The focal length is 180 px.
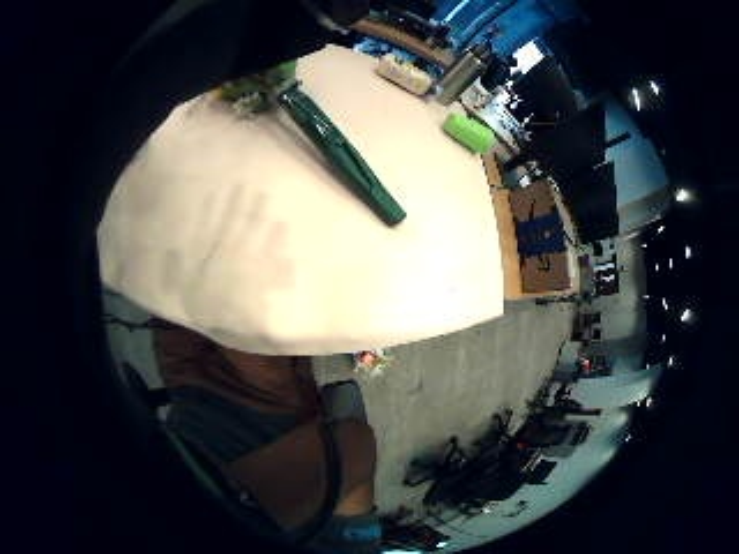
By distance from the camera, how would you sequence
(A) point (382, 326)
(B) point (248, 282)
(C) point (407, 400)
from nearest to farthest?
1. (B) point (248, 282)
2. (A) point (382, 326)
3. (C) point (407, 400)

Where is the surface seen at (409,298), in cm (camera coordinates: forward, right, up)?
(27.7, 5.9, -7.5)

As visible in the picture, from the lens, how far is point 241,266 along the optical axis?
0.614 feet

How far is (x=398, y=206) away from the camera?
10.30 inches

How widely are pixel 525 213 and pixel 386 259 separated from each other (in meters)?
0.621

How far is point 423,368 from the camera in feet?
4.096

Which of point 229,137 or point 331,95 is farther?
point 331,95

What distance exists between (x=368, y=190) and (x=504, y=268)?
0.509 metres

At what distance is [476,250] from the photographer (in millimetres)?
368

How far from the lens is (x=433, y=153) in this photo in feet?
1.188

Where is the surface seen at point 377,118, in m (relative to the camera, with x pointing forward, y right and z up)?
(0.311, 0.009, 0.274)

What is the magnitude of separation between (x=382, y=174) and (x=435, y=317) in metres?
0.265

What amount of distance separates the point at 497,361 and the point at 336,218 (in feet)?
8.178

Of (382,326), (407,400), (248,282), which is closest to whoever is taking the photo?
(248,282)

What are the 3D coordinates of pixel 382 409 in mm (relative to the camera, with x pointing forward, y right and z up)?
(1082, 70, -1215)

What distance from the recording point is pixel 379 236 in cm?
26.9

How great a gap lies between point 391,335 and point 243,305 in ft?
0.689

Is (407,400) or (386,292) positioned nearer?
(386,292)

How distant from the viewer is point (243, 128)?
205mm

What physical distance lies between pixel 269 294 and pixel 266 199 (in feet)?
0.407

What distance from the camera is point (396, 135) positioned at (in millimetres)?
323

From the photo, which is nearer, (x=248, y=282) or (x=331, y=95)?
(x=248, y=282)

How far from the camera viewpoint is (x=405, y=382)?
1.178m
